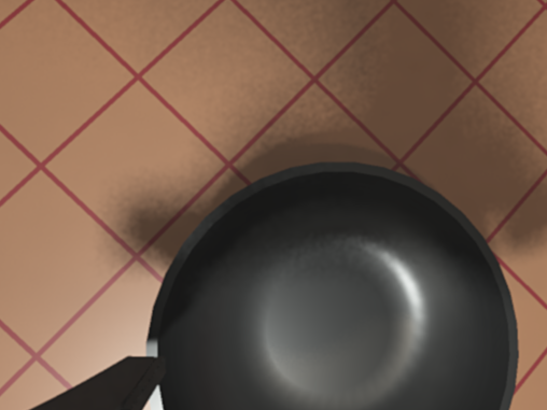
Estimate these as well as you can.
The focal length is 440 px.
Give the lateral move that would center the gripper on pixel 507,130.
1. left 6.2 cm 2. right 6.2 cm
2
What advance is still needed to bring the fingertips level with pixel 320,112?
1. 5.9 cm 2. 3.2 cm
1
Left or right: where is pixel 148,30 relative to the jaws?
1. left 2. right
1
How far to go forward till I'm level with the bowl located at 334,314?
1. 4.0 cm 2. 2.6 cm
1
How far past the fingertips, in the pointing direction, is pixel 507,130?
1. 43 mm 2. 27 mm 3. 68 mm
3
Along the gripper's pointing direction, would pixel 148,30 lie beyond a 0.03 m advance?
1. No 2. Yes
2
